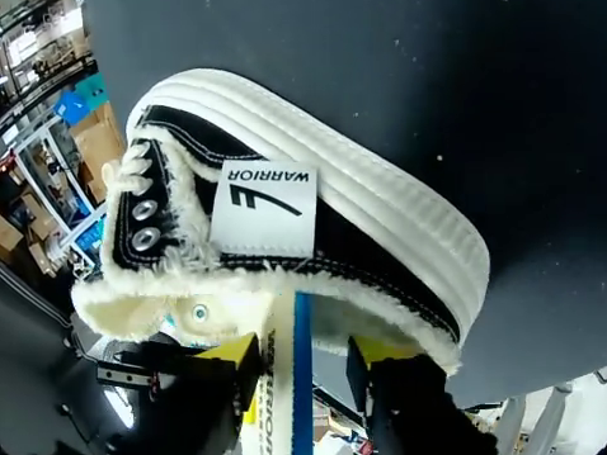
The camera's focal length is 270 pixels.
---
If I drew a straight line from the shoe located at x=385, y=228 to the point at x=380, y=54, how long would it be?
6.0 cm.

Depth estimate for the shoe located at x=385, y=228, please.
8.3 cm.

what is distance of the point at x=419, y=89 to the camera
7.4 cm.

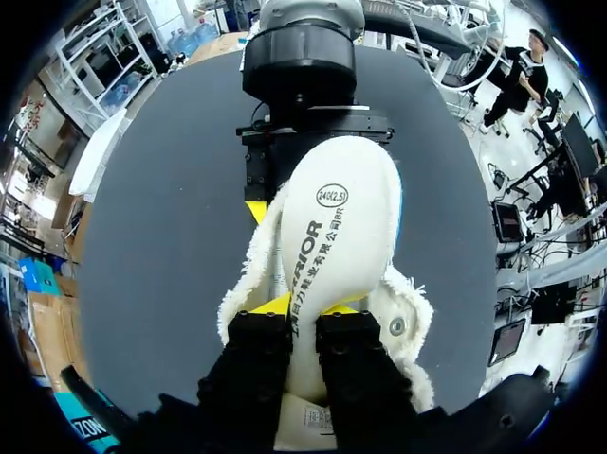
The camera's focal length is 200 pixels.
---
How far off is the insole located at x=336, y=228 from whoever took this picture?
8.6 cm.

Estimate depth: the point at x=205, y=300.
17.6 cm.

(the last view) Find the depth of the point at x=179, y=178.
22.5 cm.

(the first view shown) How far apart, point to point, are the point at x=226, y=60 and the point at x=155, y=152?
6.4 cm.

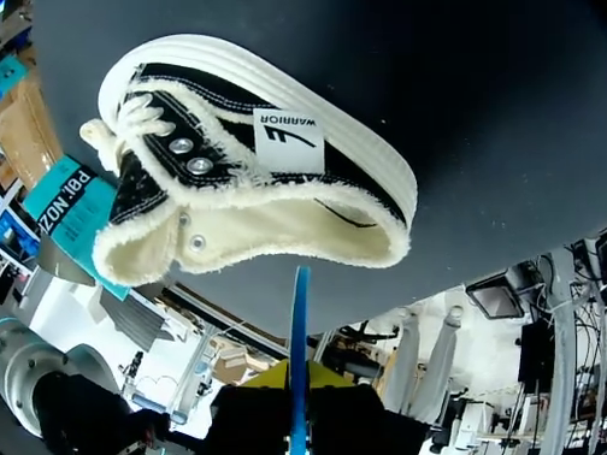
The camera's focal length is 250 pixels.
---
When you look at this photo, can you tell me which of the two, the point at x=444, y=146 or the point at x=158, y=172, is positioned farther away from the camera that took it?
The point at x=444, y=146.

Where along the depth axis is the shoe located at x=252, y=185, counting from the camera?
10.0 cm.

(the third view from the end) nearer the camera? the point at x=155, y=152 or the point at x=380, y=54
The point at x=380, y=54.

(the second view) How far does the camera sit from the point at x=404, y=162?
21.3 cm.

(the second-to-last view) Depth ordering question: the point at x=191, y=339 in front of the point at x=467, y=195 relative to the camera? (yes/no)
Yes.

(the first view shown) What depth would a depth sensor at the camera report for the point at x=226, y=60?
12.2 cm.

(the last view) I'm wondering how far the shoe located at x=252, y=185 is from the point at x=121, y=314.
331.3 cm.

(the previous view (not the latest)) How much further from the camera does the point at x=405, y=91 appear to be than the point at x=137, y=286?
7.7 cm.

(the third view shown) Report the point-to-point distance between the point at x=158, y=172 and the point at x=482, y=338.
235.6 cm.

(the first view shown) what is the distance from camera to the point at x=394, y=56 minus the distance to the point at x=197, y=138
-4.0 cm.

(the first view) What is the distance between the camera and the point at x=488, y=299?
10.4 cm.

